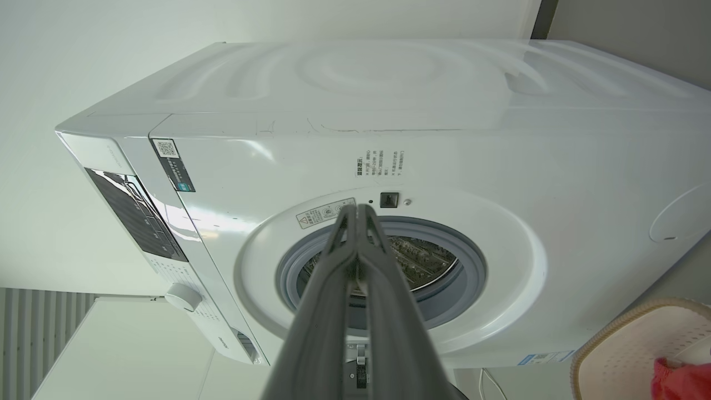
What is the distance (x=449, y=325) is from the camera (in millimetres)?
547

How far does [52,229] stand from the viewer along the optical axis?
1136 millimetres

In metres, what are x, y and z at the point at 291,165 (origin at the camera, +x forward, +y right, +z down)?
(0.284, -0.063, -0.032)

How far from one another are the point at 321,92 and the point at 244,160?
0.136 m

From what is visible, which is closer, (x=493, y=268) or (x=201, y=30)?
(x=493, y=268)

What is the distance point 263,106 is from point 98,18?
75.8 cm

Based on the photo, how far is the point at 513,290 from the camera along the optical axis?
1.528 feet

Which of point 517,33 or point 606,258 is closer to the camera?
point 606,258

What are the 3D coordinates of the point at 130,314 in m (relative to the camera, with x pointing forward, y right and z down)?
(1.348, -1.121, 0.595)

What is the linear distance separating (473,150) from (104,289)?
1862 millimetres

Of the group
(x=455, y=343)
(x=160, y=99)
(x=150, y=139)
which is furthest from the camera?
(x=455, y=343)

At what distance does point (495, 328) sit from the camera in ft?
1.710

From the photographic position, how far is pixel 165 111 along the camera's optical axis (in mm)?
301

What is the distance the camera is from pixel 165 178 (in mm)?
298

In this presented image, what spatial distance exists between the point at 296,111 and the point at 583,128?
0.959 ft

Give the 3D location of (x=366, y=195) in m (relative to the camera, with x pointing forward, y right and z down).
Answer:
(0.333, 0.016, -0.002)

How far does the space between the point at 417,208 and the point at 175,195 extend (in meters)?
0.287

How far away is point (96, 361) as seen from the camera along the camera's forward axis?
1.169 metres

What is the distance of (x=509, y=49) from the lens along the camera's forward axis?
580mm

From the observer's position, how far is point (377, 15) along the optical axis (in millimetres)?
702

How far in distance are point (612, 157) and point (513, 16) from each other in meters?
0.618

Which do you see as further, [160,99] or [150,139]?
[160,99]

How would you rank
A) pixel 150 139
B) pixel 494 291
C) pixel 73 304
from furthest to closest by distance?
pixel 73 304, pixel 494 291, pixel 150 139
